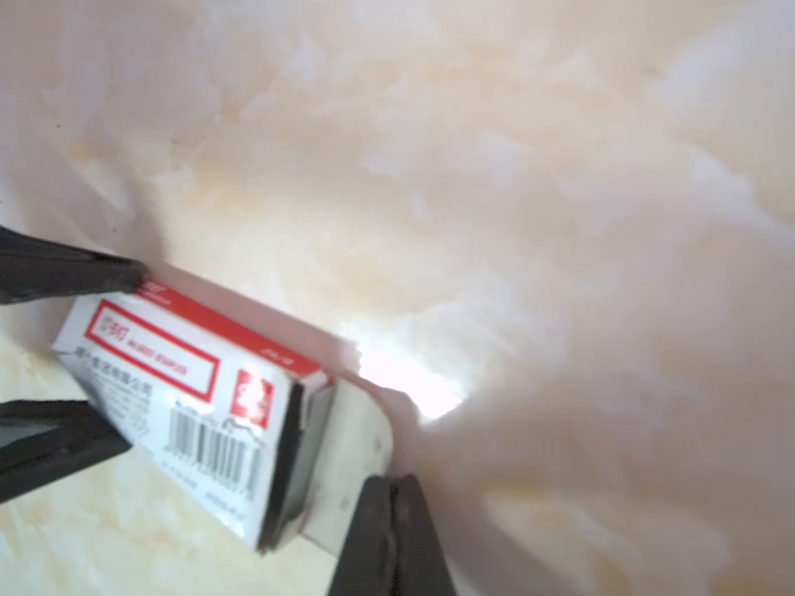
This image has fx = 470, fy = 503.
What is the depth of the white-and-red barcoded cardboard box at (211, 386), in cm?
11.4
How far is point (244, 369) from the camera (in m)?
0.102
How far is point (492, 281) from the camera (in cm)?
8.8
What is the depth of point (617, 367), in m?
0.079
